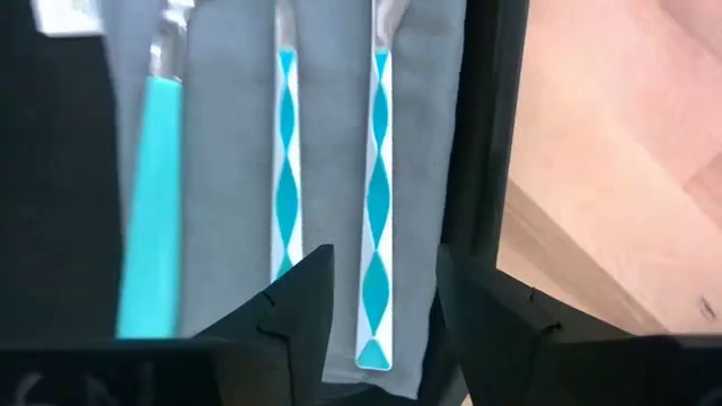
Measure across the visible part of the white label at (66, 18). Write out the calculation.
Actual size ≈ 2.4 cm
Endpoints: (35, 18), (100, 18)
Size in pixels = 100 − 35 = 65 px
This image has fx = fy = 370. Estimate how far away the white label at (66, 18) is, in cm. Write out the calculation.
Distance = focal length × actual size / size in pixels = 370 × 2.4 / 65 = 13.7 cm
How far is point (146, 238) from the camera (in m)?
0.145
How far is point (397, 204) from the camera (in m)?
0.142
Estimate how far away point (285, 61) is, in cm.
13.1
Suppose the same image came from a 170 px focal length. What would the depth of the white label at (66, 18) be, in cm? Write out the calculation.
Distance = focal length × actual size / size in pixels = 170 × 2.4 / 65 = 6.3 cm
